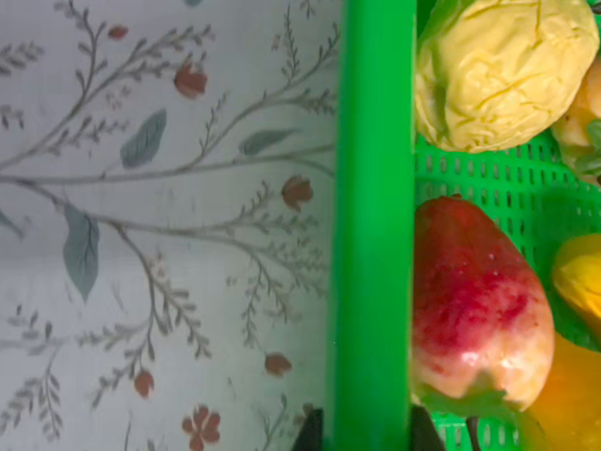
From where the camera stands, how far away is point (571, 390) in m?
0.151

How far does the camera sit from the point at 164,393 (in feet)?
0.660

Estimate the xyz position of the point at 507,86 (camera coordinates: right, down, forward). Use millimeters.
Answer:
(76, -48, 143)

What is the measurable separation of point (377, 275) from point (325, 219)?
12.3 cm

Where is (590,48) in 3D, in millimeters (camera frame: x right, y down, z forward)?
(111, -63, 143)

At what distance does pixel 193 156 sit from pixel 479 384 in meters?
0.155

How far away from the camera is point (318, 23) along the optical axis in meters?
0.219

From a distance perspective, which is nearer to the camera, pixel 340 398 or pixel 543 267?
pixel 340 398

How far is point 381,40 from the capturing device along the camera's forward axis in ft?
0.304

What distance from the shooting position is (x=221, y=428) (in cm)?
19.9

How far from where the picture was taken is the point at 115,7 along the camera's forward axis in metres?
0.222

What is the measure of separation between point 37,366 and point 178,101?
12.3 centimetres

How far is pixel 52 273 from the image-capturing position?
0.683 ft

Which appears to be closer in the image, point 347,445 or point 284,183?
point 347,445

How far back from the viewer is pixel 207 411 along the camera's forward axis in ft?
0.656

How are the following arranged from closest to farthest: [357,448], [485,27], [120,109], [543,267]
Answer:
[357,448] < [485,27] < [543,267] < [120,109]

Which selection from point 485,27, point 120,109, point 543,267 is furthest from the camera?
point 120,109

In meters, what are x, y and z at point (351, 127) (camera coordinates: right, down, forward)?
(0.011, -0.020, 0.090)

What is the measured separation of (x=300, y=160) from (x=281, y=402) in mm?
104

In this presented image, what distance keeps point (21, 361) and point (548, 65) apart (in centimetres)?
24.2

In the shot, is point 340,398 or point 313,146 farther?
point 313,146

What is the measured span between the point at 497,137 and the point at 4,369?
0.222 m

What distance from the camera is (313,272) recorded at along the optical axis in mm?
205
